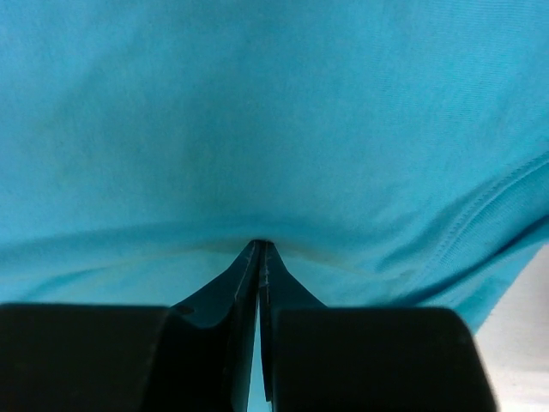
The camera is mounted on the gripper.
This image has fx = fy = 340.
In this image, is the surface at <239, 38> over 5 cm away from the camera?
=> Yes.
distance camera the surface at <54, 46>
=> ~10.8 cm.
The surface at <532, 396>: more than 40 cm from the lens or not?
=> No.
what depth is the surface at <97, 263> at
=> ~15.7 cm.
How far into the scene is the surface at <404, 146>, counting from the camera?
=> ~12.7 cm.
